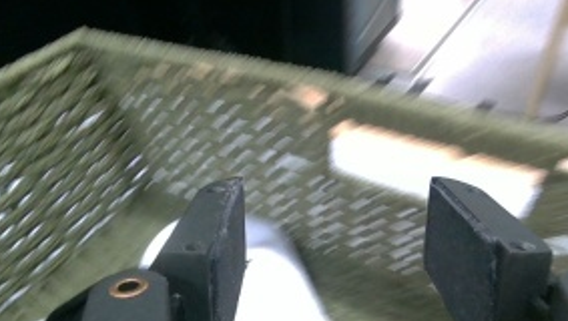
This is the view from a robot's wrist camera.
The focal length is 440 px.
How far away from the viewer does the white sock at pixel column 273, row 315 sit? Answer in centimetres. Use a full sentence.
The white sock at pixel column 273, row 315 has a depth from the camera of 21 centimetres.

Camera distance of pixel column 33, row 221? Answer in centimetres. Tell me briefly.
The depth of pixel column 33, row 221 is 24 centimetres.

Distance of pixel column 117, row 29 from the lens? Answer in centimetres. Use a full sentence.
The estimated depth of pixel column 117, row 29 from the camera is 127 centimetres.

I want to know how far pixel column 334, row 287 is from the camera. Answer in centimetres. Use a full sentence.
The camera is separated from pixel column 334, row 287 by 23 centimetres.

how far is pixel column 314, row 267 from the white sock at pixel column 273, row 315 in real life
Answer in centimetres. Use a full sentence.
The distance separating the white sock at pixel column 273, row 315 and pixel column 314, row 267 is roughly 4 centimetres.

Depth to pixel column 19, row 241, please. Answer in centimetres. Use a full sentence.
The camera is separated from pixel column 19, row 241 by 24 centimetres.

